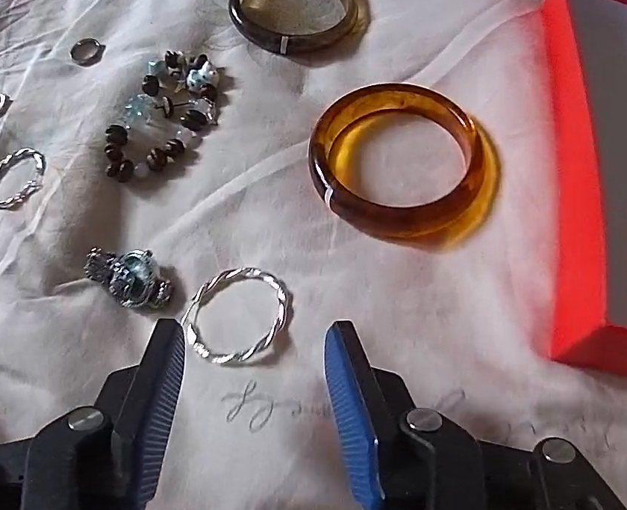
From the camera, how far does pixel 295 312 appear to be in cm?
16.4

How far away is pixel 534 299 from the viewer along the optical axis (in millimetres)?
153

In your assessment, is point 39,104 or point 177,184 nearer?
point 177,184

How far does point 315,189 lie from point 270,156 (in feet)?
0.091

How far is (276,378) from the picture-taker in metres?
0.150

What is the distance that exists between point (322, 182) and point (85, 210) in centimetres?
10.9

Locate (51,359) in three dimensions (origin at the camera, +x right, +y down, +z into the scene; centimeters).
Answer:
(-9.8, 4.2, 15.3)

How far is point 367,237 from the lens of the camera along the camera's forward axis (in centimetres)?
17.6

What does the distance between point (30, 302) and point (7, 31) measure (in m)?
0.240

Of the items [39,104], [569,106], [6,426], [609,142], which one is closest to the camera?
[6,426]

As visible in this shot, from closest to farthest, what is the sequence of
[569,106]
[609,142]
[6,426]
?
[6,426] < [569,106] < [609,142]

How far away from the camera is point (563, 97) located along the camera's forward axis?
0.167 meters

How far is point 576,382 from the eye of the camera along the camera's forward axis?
13.4 centimetres

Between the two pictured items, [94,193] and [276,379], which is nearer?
[276,379]

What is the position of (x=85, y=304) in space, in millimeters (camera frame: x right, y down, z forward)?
(-93, 22, 173)

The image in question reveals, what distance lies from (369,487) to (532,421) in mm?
88

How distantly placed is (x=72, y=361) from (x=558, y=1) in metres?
0.270

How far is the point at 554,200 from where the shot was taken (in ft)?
0.549

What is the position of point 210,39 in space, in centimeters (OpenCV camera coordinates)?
(-5.6, -12.1, 23.5)

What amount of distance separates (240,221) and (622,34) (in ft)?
0.810

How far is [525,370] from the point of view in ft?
0.462

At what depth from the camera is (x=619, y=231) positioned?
163mm
